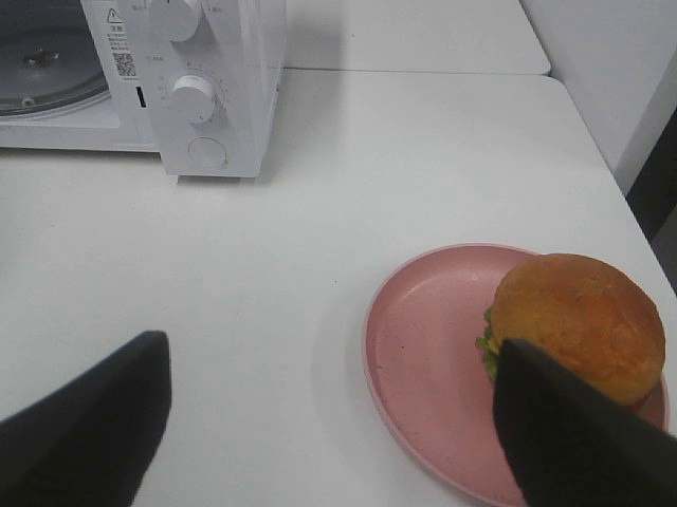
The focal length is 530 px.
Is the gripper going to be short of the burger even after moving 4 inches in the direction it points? Yes
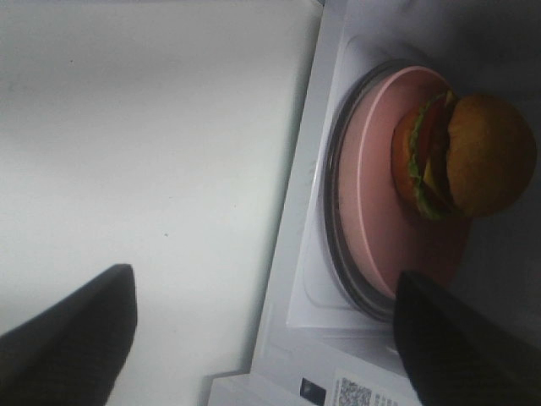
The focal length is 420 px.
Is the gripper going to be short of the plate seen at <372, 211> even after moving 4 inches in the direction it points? Yes
